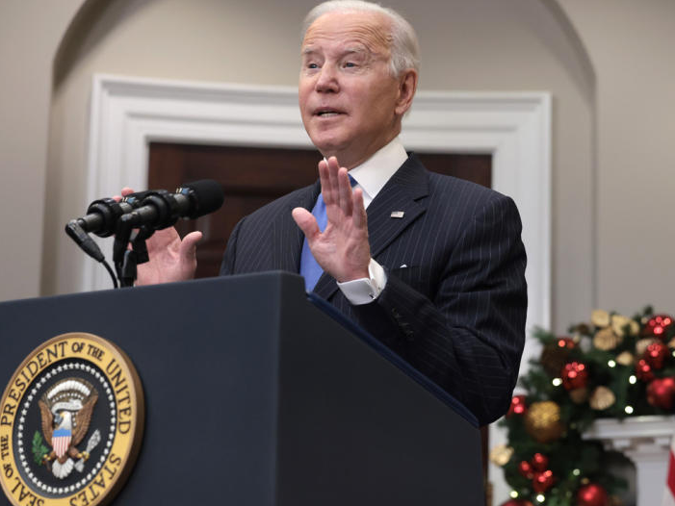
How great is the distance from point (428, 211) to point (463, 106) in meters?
6.13

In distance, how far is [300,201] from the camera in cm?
422

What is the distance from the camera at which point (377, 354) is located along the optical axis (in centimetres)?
258

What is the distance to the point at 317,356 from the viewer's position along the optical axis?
7.82 ft

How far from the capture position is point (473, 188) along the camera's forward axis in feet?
12.5

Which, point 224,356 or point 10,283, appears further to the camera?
point 10,283

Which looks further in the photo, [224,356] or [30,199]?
[30,199]

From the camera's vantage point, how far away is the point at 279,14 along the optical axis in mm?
9994

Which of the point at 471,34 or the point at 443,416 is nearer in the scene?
the point at 443,416

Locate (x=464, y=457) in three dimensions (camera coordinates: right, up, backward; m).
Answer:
(0.15, -0.25, -2.84)

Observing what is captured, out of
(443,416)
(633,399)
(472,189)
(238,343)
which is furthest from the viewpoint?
(633,399)

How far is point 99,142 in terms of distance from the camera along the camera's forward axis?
372 inches

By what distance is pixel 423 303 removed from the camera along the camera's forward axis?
3.01m

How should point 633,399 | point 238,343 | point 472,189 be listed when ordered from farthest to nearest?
1. point 633,399
2. point 472,189
3. point 238,343

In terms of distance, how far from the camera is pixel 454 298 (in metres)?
3.44

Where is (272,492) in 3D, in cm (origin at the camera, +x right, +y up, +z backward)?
(-6, -22, -219)

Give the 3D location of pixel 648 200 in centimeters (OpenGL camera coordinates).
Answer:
(126, 21, -943)

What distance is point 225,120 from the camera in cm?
965

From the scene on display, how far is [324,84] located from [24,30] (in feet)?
18.0

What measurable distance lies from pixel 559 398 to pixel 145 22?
2.48 metres

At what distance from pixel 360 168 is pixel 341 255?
3.65 feet

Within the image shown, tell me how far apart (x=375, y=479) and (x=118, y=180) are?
7.05 metres

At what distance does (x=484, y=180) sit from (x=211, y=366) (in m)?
7.55
